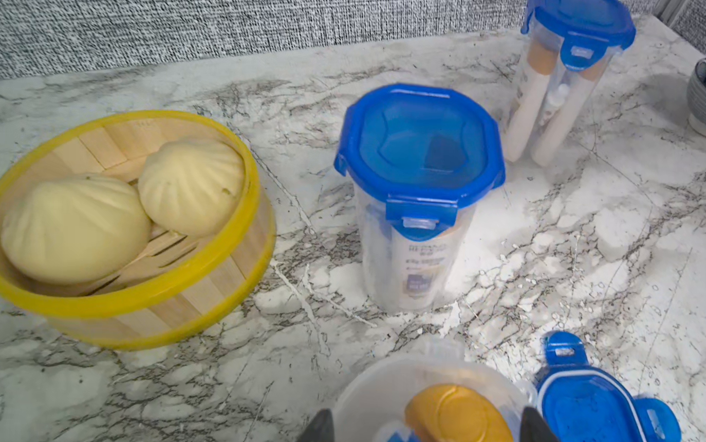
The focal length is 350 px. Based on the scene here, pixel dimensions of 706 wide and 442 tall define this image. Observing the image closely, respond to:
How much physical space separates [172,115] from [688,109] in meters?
0.606

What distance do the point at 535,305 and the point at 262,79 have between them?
37.4 cm

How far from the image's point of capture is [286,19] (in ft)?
1.569

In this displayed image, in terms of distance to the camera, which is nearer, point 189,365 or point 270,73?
point 189,365

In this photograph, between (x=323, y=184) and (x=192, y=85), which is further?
(x=192, y=85)

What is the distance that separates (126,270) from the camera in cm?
27.5

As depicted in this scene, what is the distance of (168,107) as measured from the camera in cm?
40.6

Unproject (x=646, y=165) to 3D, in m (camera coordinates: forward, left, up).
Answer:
(0.341, -0.338, 0.061)

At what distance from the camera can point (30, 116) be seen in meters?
0.403

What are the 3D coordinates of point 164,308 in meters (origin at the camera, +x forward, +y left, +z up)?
(0.237, 0.112, -0.051)

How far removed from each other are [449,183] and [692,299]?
0.287 metres

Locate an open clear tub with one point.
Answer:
[427, 373]

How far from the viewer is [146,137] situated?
32.0cm

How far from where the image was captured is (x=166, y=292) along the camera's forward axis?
229 mm

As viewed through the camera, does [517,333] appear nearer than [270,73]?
Yes

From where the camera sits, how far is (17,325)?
283 mm

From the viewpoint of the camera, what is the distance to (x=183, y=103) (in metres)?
0.410

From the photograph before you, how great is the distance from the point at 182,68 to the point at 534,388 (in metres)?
0.476
